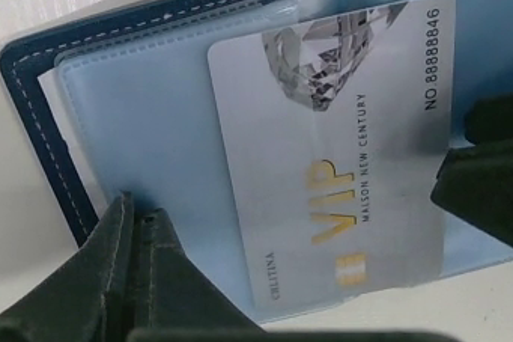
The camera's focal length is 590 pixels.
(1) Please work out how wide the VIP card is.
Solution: 5.4 cm
